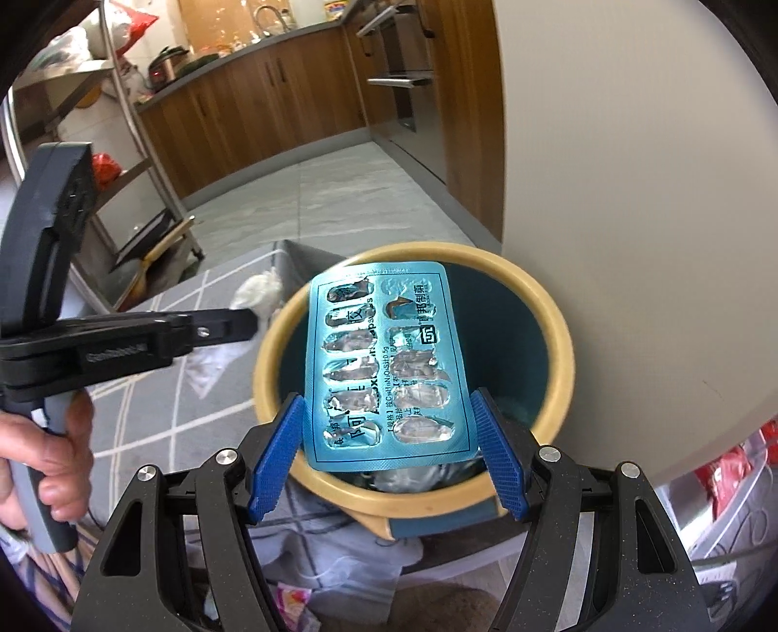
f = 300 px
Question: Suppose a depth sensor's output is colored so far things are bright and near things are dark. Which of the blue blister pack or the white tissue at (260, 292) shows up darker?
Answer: the blue blister pack

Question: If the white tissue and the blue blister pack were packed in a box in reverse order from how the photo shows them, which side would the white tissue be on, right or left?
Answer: right

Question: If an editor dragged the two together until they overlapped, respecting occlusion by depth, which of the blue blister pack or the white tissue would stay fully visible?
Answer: the blue blister pack

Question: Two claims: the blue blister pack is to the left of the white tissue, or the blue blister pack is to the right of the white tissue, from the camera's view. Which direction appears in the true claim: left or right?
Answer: right

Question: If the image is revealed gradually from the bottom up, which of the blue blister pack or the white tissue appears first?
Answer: the blue blister pack

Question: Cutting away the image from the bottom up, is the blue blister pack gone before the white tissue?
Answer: yes

